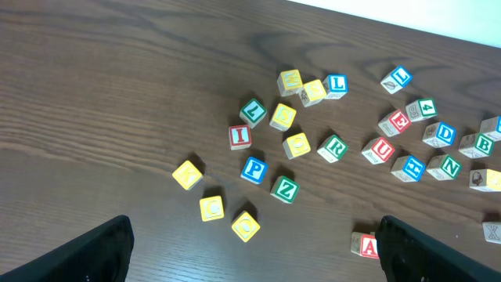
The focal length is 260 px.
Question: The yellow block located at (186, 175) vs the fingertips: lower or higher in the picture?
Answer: Higher

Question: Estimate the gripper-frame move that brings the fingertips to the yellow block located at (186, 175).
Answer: 0.091 m to the left, 0.125 m down, 0.225 m forward

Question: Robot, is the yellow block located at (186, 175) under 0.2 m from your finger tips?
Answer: No

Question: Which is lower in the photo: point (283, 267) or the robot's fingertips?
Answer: Point (283, 267)

